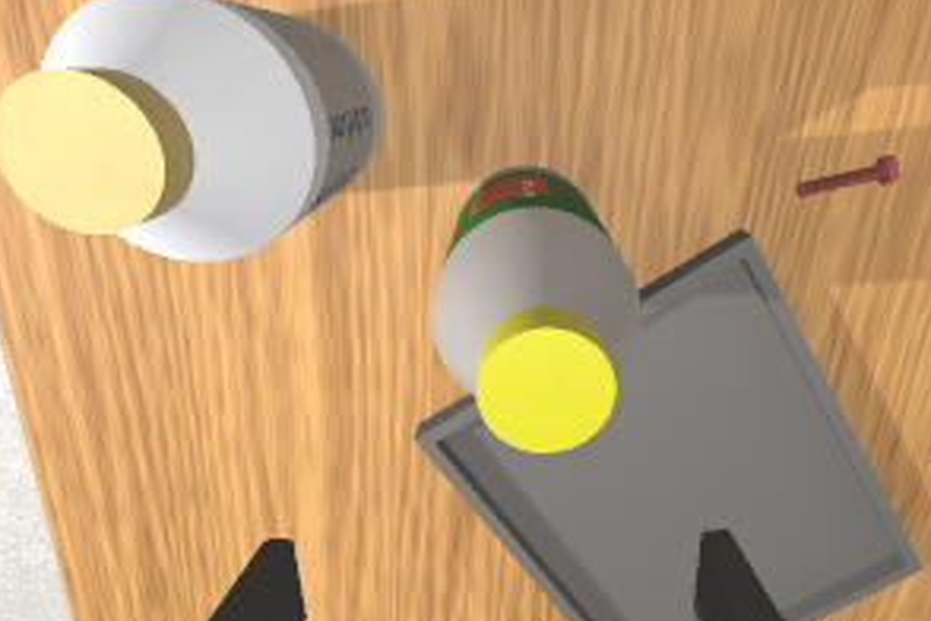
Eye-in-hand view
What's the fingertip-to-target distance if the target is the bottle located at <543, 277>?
70 millimeters
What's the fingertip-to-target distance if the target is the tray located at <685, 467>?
211 millimeters
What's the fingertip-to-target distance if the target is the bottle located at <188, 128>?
110 millimeters
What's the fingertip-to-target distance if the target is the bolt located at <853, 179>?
219 millimeters
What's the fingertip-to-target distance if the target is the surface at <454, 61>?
193 millimeters
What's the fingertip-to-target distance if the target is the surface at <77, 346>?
250 millimeters
